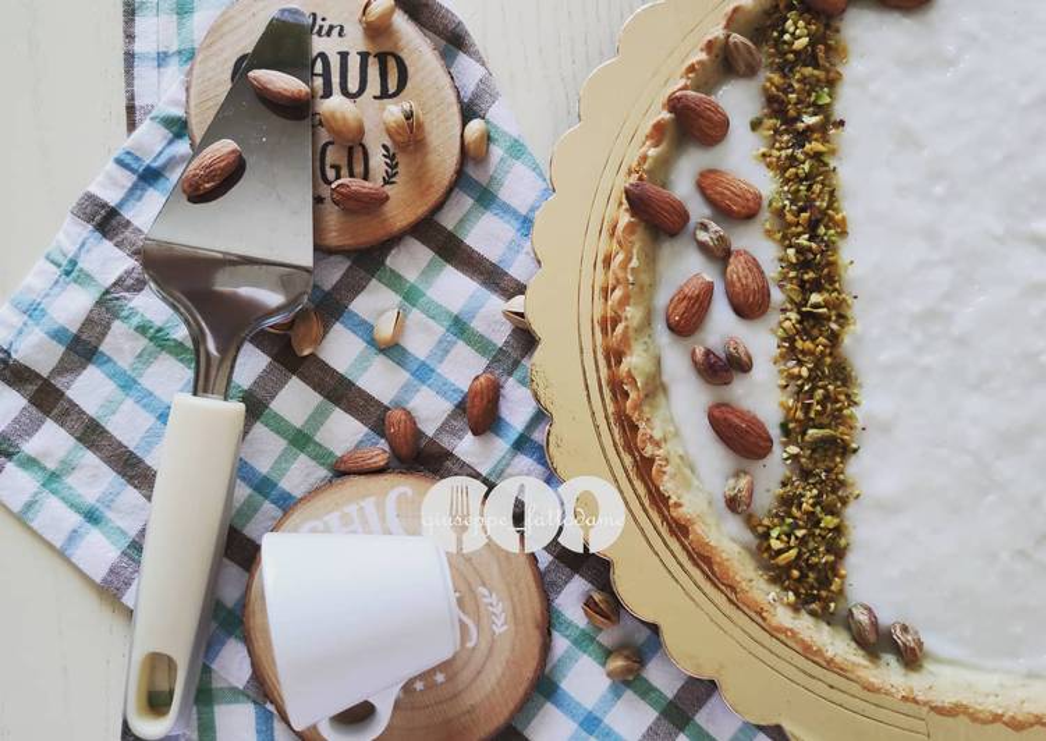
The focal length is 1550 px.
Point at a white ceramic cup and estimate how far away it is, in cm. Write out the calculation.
Location: (354, 621)
Opposite edges: (298, 730), (393, 535)
Size in pixels = √((393 - 298)² + (730 - 535)²) = 217 px
Real size ≈ 6.8 cm
Depth = focal length × real size / size in pixels = 1550 × 6.8 / 217 = 48.6 cm
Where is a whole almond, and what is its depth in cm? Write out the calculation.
Location: (747, 286)
Opposite edges: (738, 250), (755, 318)
Size in pixels = √((755 - 738)² + (318 - 250)²) = 70 px
Real size ≈ 2.3 cm
Depth = focal length × real size / size in pixels = 1550 × 2.3 / 70 = 50.9 cm
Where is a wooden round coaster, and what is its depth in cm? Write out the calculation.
Location: (481, 609)
Opposite edges: (294, 506), (528, 695)
Size in pixels = √((528 - 294)² + (695 - 506)²) = 301 px
Real size ≈ 10.5 cm
Depth = focal length × real size / size in pixels = 1550 × 10.5 / 301 = 54.1 cm
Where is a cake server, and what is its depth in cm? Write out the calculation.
Location: (220, 309)
Opposite edges: (148, 738), (287, 9)
Size in pixels = √((287 - 148)² + (738 - 9)²) = 742 px
Real size ≈ 25.5 cm
Depth = focal length × real size / size in pixels = 1550 × 25.5 / 742 = 53.3 cm
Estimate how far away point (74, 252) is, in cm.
55.5
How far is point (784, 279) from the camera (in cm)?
51.3
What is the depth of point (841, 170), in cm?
52.0
